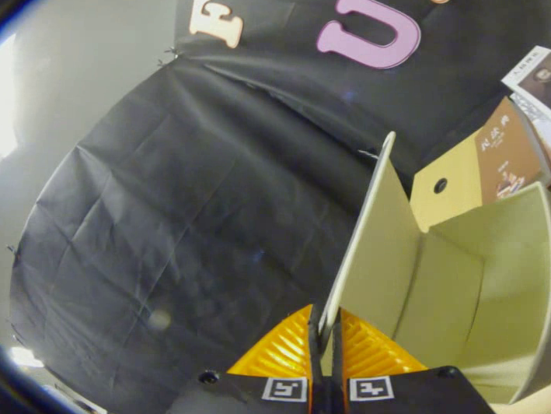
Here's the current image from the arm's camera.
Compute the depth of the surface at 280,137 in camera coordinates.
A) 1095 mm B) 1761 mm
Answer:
A
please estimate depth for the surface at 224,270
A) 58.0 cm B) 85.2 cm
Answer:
B
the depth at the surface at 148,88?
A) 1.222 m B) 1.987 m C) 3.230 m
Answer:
A
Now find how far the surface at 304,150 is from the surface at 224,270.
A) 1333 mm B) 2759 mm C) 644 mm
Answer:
C
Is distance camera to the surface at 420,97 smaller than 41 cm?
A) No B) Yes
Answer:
A
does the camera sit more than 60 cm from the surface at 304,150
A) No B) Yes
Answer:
B
